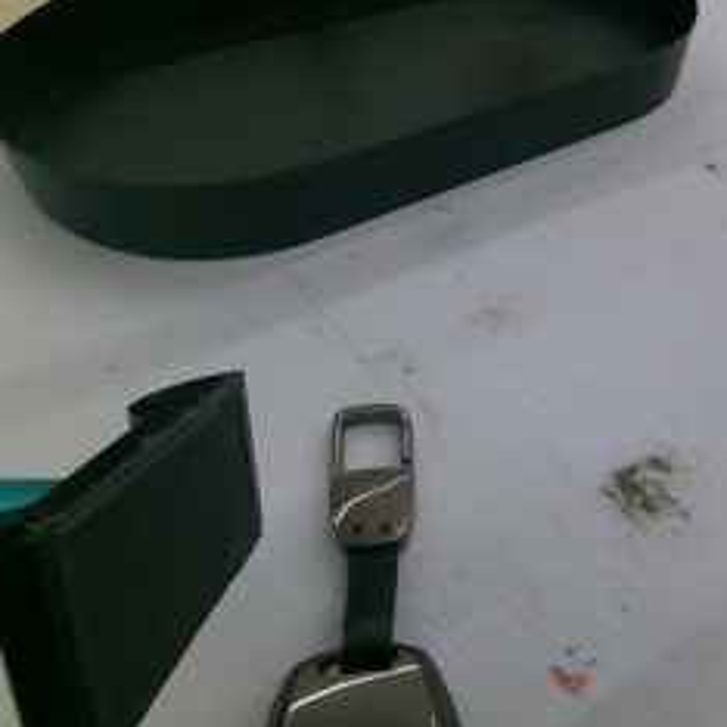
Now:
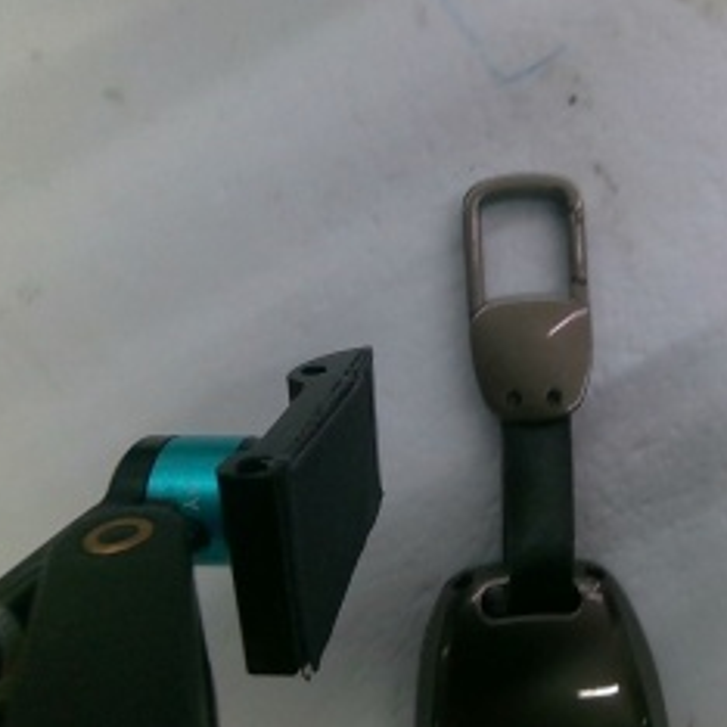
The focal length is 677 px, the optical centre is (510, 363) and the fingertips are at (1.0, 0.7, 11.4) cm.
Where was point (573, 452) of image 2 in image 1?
[403, 585]
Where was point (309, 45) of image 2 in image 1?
[244, 343]
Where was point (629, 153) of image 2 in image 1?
[443, 398]
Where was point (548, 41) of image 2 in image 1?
[394, 342]
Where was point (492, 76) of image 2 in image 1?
[358, 359]
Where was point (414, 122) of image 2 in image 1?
[307, 383]
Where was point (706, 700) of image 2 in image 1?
out of view
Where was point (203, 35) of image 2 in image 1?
[178, 338]
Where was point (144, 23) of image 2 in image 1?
[141, 332]
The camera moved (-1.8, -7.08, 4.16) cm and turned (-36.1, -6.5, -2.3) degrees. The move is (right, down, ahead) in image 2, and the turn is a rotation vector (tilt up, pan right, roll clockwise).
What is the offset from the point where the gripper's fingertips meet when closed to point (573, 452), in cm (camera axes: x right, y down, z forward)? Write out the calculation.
Match in image 1: (403, 585)
Lens distortion: small
Without the rotation = (403, 585) rotated by (36.1, 6.5, 2.3) degrees = (483, 140)
Disparity in y = 140 - 452 = -312 px
Pixels from centre = 140 - 363 = -223 px
Depth = (focal length * move down - pixels from centre * move ahead) / disparity = (677 * (-7.08) - (-223) * 4.16) / (-312) = (-4793.16 - (-927.68)) / (-312) = -3865.48 / (-312) = 12.4 cm
Right of the camera = (x - centre x) * depth / focal length = (573 - 510) * 12.4 / 677 = 1.2 cm
Down from the camera = (y - centre y) * depth / focal length = (452 - 363) * 12.4 / 677 = 1.6 cm
From the fingertips = (right, down, depth) - fingertips = (1.2, 1.6, 12.4) - (1.0, 0.7, 11.4) = (0.2, 0.9, 1.0) cm
Between the fingers? maybe
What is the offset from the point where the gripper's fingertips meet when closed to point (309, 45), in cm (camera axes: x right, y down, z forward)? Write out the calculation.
Match in image 1: (244, 343)
Lens distortion: small
Without the rotation = (244, 343) rotated by (36.1, 6.5, 2.3) degrees = (286, -163)
Disparity in y = -163 - 45 = -208 px
Pixels from centre = -163 - 363 = -526 px
Depth = (focal length * move down - pixels from centre * move ahead) / disparity = (677 * (-7.08) - (-526) * 4.16) / (-208) = (-4793.16 - (-2188.16)) / (-208) = -2605 / (-208) = 12.5 cm
Right of the camera = (x - centre x) * depth / focal length = (309 - 510) * 12.5 / 677 = -3.7 cm
Down from the camera = (y - centre y) * depth / focal length = (45 - 363) * 12.5 / 677 = -5.9 cm
From the fingertips = (right, down, depth) - fingertips = (-3.7, -5.9, 12.5) - (1.0, 0.7, 11.4) = (-4.7, -6.6, 1.1) cm
Between the fingers? no
